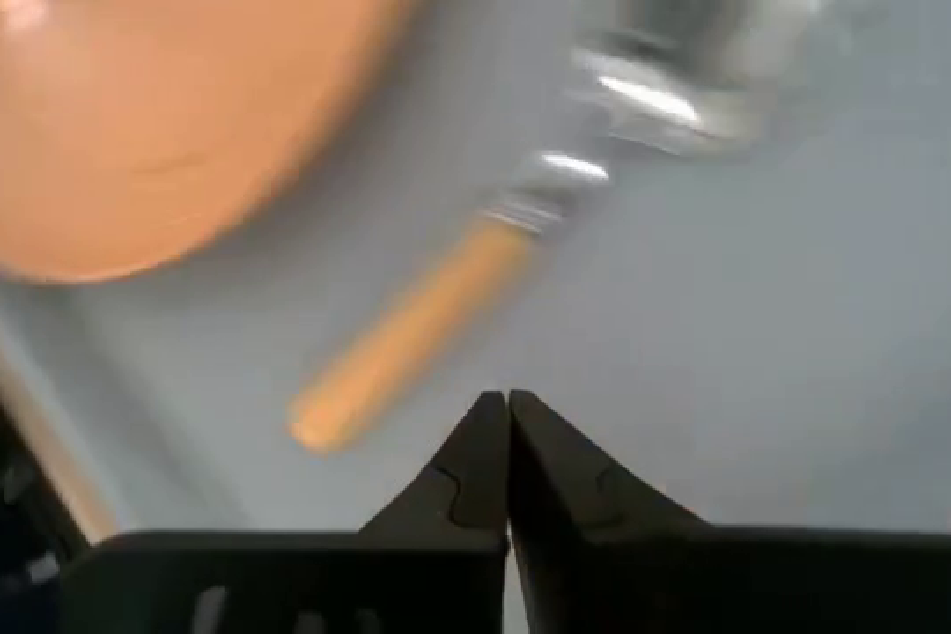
What's the minimum gripper opening that fits around the orange handle at (337, 411) in m?
=> About 0.019 m.
